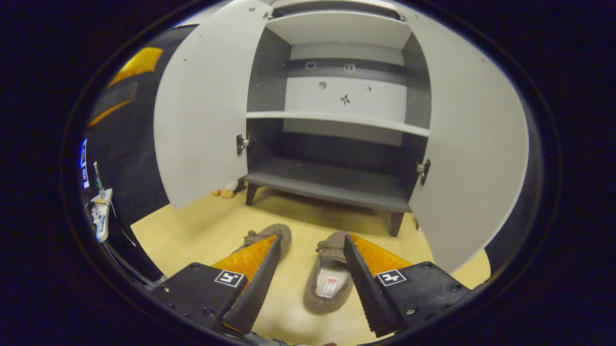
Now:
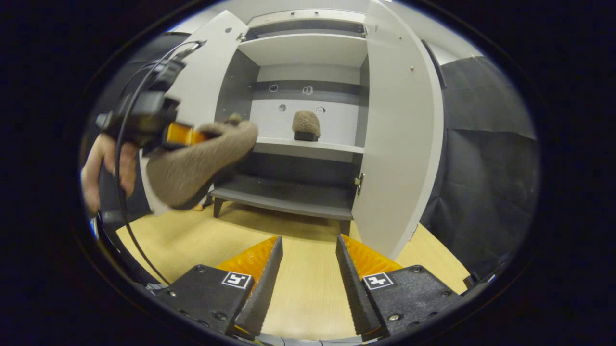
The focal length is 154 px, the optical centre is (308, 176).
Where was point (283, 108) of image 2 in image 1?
[323, 85]
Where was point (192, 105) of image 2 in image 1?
[222, 81]
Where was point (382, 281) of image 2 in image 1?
on the gripper
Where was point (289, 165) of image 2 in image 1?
[332, 148]
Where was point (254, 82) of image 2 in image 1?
[287, 60]
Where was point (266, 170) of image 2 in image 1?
[306, 153]
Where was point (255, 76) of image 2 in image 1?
[288, 54]
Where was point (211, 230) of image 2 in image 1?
[242, 220]
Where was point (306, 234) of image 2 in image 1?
[352, 226]
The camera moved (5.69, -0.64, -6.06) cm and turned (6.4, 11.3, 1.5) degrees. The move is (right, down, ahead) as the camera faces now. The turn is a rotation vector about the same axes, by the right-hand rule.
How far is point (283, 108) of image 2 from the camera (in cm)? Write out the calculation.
Match in image 1: (323, 85)
Lens distortion: too large to triangulate
Depth by eye: about 60.8 cm
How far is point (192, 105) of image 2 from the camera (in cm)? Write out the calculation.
Match in image 1: (222, 81)
Lens distortion: too large to triangulate
Depth by eye: about 28.2 cm
